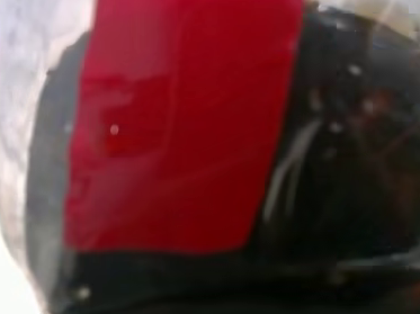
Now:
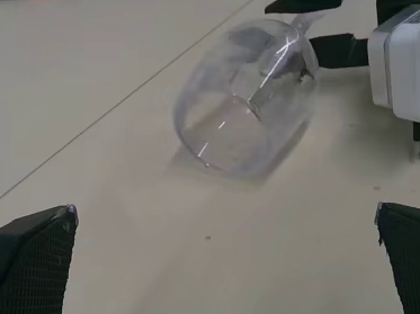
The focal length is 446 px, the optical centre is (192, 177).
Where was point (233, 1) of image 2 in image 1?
out of view
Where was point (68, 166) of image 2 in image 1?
out of view
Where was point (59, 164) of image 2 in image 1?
out of view
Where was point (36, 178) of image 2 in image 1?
out of view
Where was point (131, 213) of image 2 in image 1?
out of view
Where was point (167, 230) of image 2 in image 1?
out of view
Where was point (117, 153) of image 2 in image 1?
out of view
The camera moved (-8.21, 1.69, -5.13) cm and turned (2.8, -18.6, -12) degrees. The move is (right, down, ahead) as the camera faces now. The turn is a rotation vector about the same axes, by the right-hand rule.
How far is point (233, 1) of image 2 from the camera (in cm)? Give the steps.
Same point in image 1: out of view, so can't triangulate
Estimated depth ≈ 52.8 cm
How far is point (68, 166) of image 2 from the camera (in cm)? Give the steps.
Same point in image 1: out of view, so can't triangulate
Estimated depth ≈ 31.1 cm
